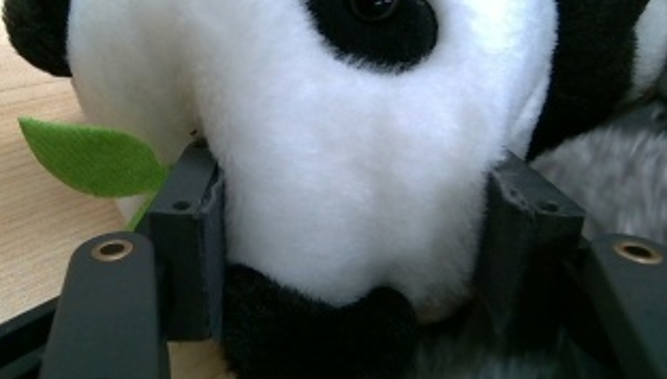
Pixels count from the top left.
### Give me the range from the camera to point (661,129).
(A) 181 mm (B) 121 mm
(B) 121 mm

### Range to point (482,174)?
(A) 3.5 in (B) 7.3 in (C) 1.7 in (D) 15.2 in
(A) 3.5 in

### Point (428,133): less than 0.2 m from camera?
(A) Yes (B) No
(A) Yes

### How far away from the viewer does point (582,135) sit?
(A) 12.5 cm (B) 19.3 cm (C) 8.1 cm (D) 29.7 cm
(A) 12.5 cm

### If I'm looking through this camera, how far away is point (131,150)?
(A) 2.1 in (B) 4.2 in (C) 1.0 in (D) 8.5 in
(B) 4.2 in

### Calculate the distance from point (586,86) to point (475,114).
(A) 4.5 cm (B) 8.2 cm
(A) 4.5 cm

